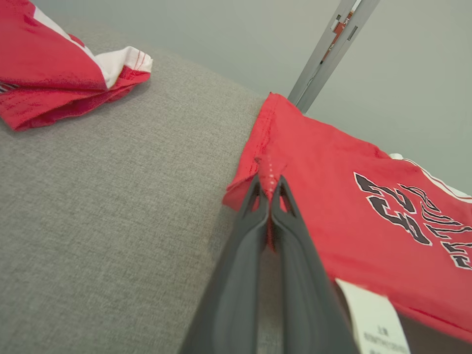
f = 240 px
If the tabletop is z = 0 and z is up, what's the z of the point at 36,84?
It's 0.026 m up.
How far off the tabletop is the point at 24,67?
It's 0.033 m up.
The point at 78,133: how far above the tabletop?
It's 0.000 m up.
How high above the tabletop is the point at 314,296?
It's 0.098 m up.
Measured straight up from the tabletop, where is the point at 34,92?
Its height is 0.022 m.
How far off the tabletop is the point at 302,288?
It's 0.096 m up.
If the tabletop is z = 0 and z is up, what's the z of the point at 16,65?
Its height is 0.033 m.
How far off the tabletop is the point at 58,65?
Its height is 0.033 m.
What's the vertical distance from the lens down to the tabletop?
The camera is at 0.151 m.
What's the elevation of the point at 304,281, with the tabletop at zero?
It's 0.096 m up.
